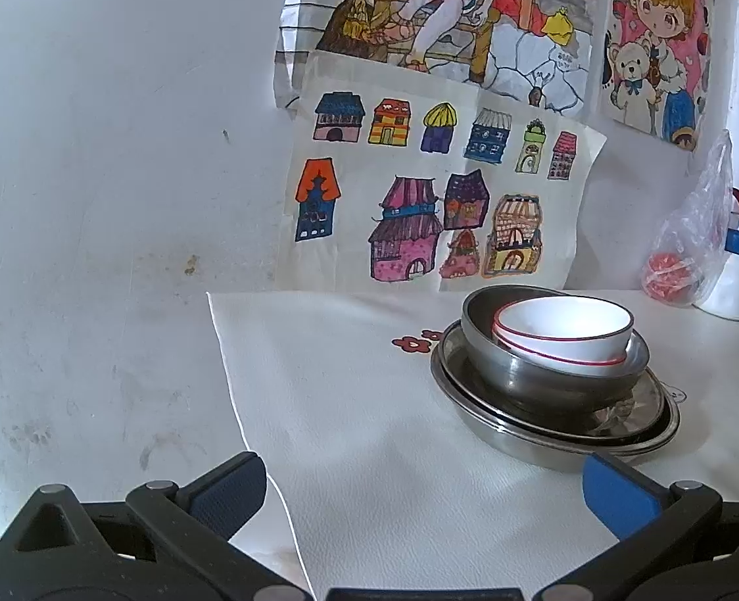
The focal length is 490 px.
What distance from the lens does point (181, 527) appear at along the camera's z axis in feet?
0.253

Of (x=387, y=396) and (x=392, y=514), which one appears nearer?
(x=392, y=514)

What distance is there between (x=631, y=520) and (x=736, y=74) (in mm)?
886

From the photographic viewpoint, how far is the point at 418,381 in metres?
0.337

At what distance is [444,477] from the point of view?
0.776 feet

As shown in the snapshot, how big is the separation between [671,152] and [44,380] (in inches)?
33.89

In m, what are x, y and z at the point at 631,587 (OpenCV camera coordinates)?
(0.038, 0.042, 0.056)

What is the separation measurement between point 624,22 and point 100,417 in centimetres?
78.6

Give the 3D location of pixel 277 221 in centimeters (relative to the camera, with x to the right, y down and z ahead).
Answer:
(-8.7, -7.5, 45.7)

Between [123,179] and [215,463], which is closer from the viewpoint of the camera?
[123,179]

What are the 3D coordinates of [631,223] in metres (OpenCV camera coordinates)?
(0.372, -0.118, 0.632)

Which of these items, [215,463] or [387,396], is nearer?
[387,396]

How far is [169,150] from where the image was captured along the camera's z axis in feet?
1.310

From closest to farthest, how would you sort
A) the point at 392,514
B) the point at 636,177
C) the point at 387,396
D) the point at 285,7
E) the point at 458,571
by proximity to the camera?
the point at 458,571 → the point at 392,514 → the point at 387,396 → the point at 285,7 → the point at 636,177

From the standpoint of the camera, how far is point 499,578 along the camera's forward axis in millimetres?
175

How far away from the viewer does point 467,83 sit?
47.6 centimetres

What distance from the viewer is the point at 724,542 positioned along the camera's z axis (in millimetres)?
72

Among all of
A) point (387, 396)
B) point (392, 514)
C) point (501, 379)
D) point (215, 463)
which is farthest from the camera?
point (215, 463)

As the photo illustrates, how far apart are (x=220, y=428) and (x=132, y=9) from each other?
42.7cm

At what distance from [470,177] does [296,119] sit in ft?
0.648

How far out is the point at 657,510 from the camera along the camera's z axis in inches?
3.41

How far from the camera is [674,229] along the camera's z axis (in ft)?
1.967

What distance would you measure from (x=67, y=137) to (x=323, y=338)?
0.958 ft
